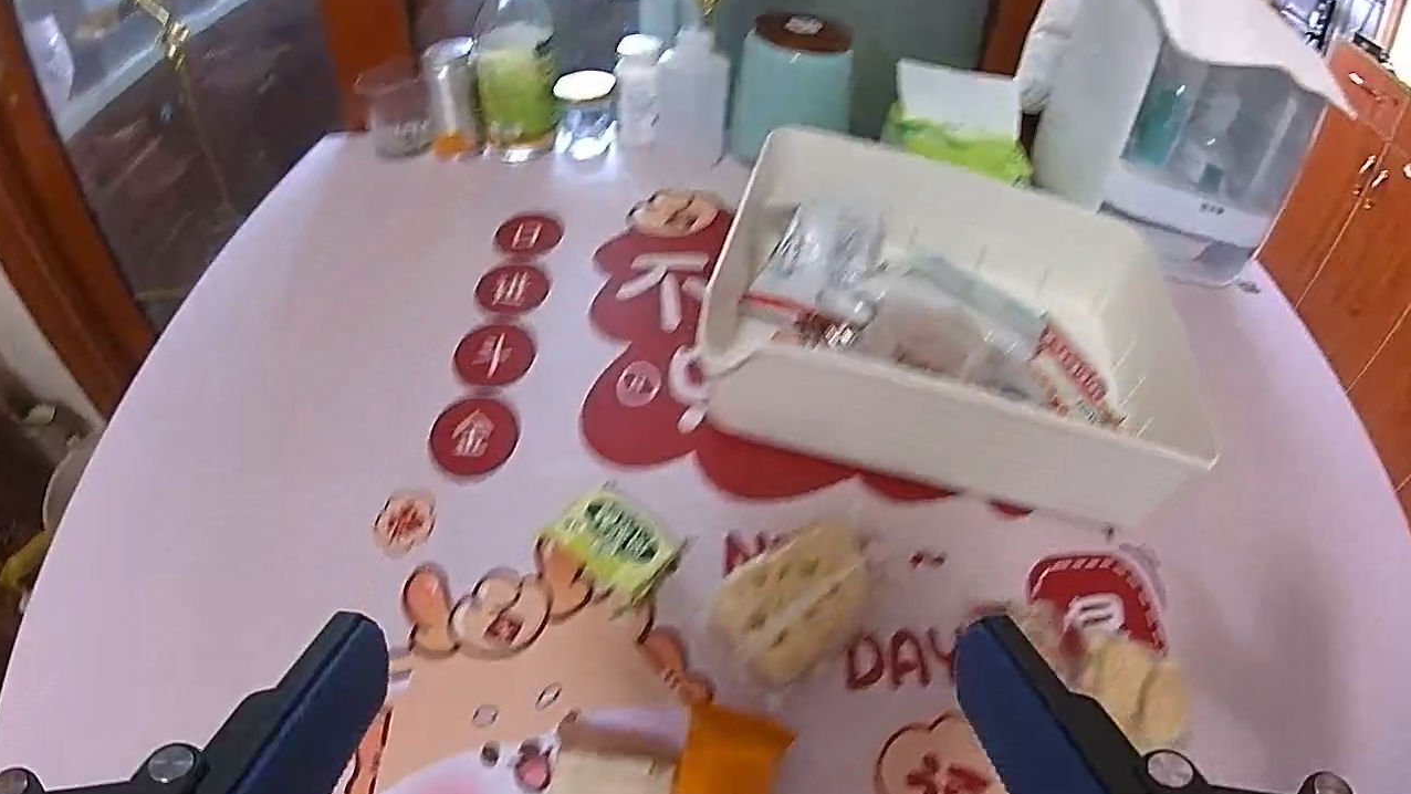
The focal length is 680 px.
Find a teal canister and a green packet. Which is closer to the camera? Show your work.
Teal canister: at (796, 83), depth ≈ 51.3 cm
Green packet: at (610, 542), depth ≈ 33.4 cm
Compare the depths: 33.4 < 51.3
Closer to the camera: green packet
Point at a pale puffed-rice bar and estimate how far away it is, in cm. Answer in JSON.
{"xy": [791, 603], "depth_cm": 30.3}
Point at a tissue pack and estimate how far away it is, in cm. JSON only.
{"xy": [957, 122], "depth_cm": 53.9}
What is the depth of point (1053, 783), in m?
0.07
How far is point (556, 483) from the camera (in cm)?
37.5
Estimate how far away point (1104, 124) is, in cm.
44.9
